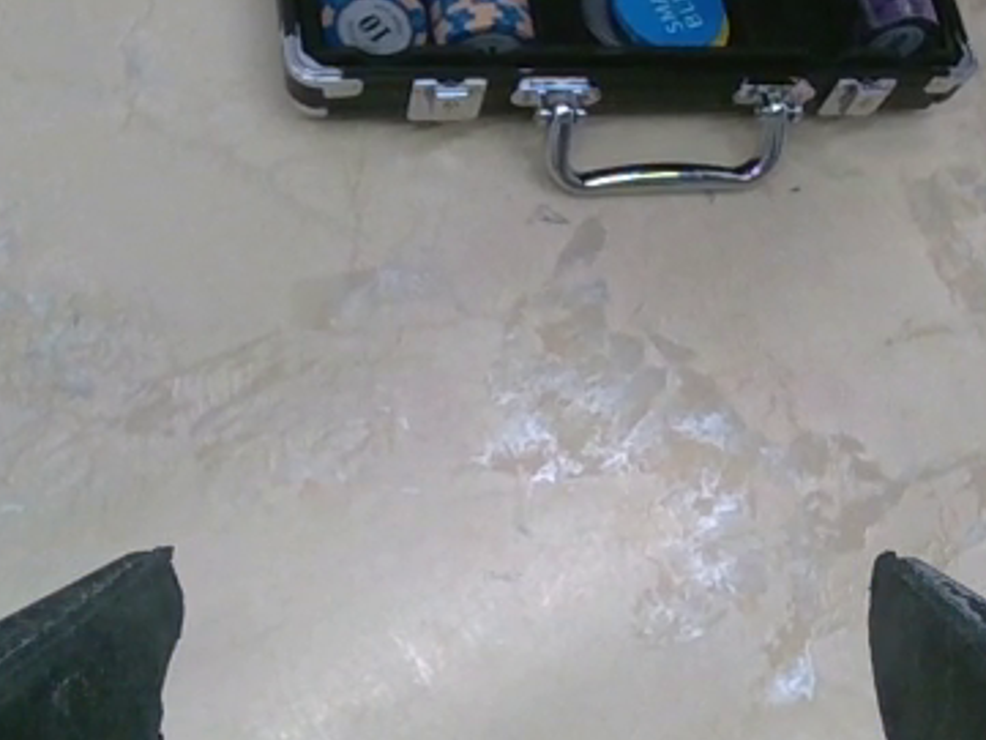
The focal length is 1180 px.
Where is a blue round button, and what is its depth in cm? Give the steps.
Position in the image: (667, 6)
Edges: (610, 0), (722, 0)
Size in pixels = 722 - 610 = 112 px
Physical size ≈ 5.0 cm
Distance = focal length × physical size / size in pixels = 1180 × 5.0 / 112 = 52.7 cm
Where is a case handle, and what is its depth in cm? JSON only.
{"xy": [564, 99], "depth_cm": 45.9}
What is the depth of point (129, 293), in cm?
42.1
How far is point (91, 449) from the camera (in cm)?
39.9
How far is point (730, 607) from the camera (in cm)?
44.2
